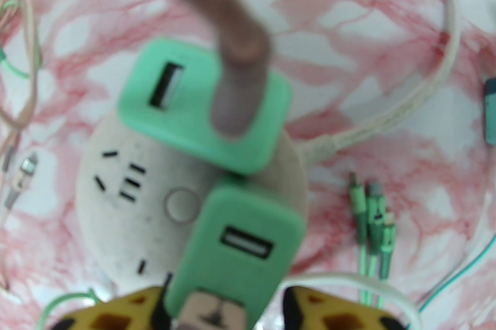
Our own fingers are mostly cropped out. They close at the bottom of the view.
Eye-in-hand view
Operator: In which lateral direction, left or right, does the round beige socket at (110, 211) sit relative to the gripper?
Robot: Looks like left.
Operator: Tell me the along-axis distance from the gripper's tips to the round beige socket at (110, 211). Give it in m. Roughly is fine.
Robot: I'd say 0.03 m.
